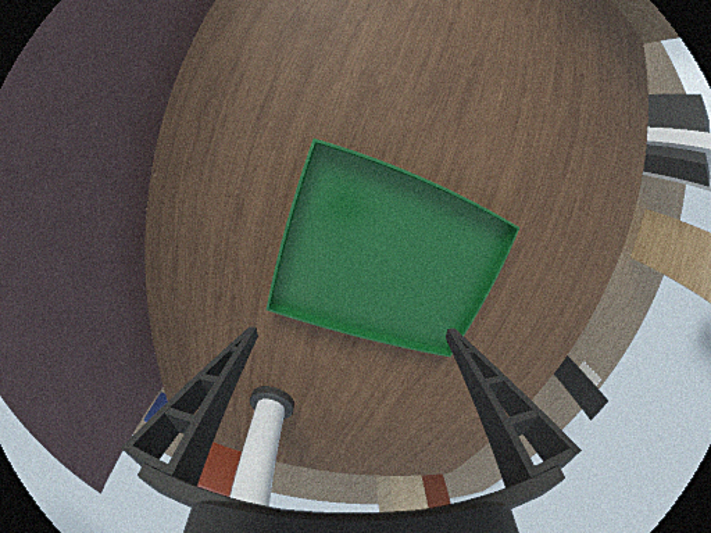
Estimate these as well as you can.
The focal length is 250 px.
Operator: Estimate how far from the lens the tray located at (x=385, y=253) is.
A. 322 millimeters
B. 203 millimeters
C. 511 millimeters
Robot: A
Operator: lateral delta fingertips to the tray
A. 43 millimeters left
B. 43 millimeters right
Robot: B
Operator: What's the image-vertical offset of point (x=335, y=45) from the gripper's line in the wrist camera?
A. 257 millimeters up
B. 257 millimeters down
Robot: A
